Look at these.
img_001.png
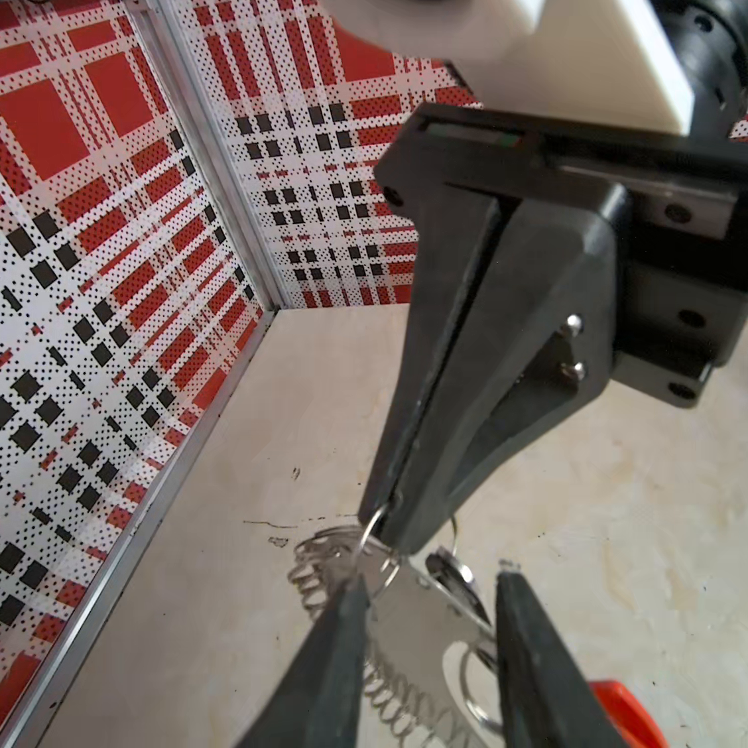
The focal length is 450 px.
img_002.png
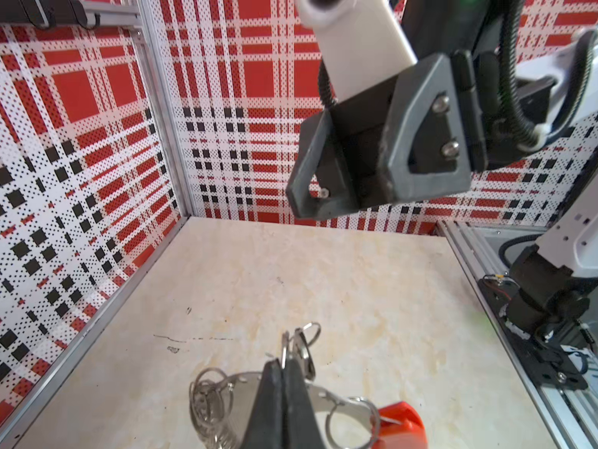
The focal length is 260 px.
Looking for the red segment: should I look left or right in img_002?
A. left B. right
A
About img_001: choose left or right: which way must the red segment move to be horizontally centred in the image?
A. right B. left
A
